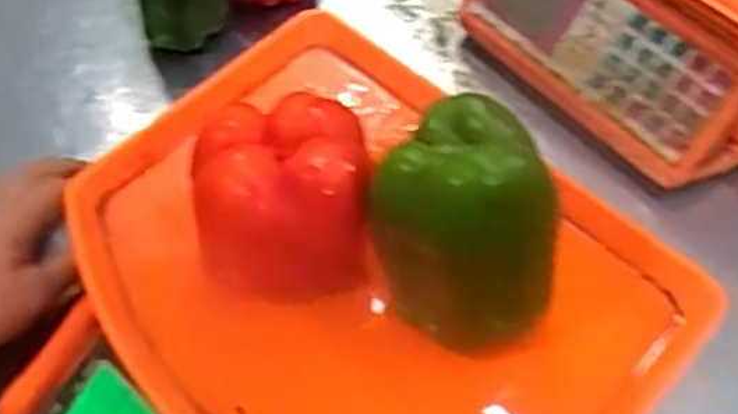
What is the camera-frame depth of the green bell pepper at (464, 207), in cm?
43.8
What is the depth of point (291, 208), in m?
0.433
